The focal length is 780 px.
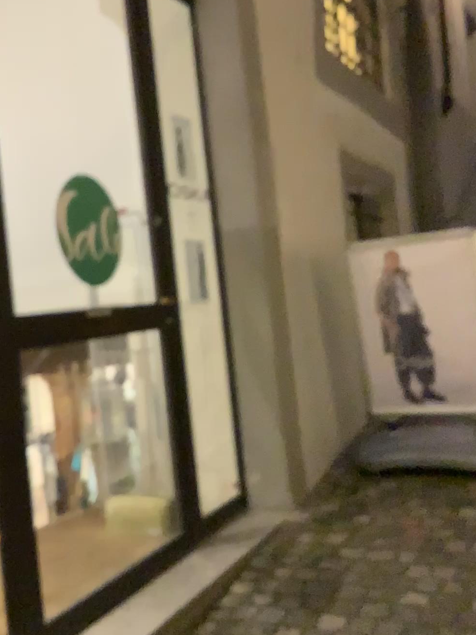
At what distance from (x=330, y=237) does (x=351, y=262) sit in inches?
26.0

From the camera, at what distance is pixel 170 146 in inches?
146

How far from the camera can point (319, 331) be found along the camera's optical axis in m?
4.36

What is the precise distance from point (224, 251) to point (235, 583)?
4.80 feet

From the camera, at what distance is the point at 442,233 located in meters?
3.79

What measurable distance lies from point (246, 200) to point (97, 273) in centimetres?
112

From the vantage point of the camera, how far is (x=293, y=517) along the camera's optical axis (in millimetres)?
3468

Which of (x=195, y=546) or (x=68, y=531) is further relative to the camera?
(x=68, y=531)

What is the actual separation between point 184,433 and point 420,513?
1049 mm

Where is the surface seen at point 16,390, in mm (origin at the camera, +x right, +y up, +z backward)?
(-652, -214, -2311)

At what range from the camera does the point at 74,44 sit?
453 centimetres

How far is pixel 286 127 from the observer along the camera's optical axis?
402 centimetres

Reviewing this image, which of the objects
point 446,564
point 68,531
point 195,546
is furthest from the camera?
point 68,531

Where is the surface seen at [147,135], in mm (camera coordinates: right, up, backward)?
(-371, 752, -3191)

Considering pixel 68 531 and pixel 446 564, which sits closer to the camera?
pixel 446 564

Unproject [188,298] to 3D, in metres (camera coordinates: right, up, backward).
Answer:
(-0.23, 0.09, -3.64)

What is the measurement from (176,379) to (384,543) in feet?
3.39

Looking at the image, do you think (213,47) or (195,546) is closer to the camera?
(195,546)

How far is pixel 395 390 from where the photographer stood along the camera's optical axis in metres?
4.08

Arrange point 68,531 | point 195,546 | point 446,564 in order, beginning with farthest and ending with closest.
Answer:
point 68,531 → point 195,546 → point 446,564

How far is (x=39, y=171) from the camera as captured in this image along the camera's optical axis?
467cm

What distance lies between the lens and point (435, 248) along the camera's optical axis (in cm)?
376

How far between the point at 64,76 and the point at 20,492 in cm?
300
